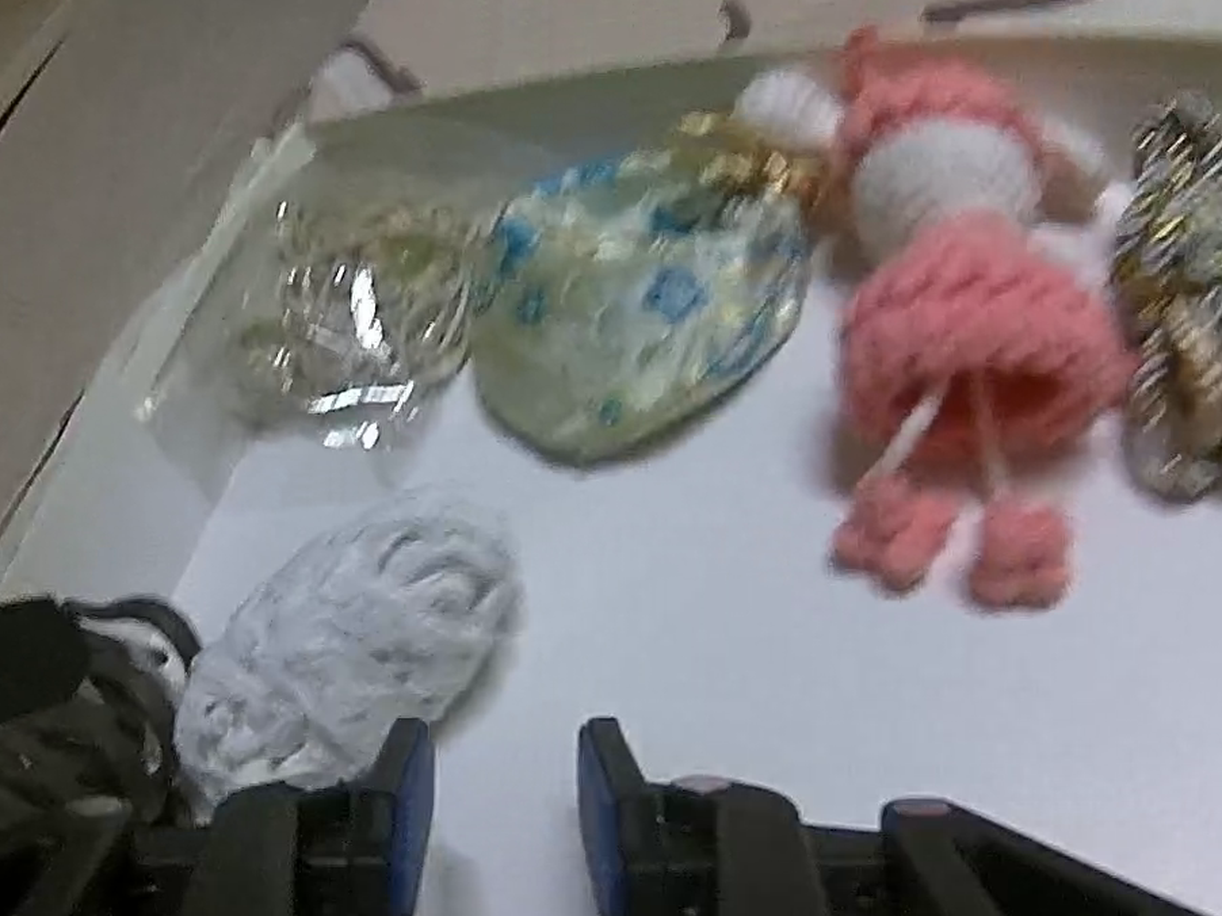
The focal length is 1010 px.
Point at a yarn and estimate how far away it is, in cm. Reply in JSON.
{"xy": [354, 649], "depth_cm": 19.1}
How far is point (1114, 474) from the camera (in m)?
0.186
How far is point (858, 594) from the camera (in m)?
0.198
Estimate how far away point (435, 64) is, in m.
0.372
